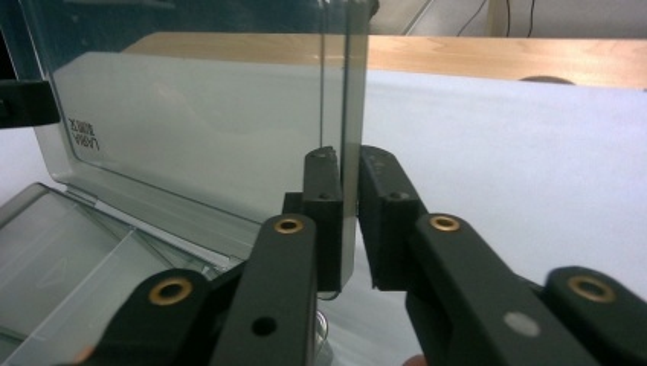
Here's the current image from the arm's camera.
[request] Find the distance between the lid at (199, 121) and the camera. (Unit: centimetres)
[reply] 16.1 cm
[request] the depth at the surface at (153, 95)? (Unit: centimetres)
[reply] 16.8 cm
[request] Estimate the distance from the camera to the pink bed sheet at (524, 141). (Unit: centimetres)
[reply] Can't see any pink bed sheet
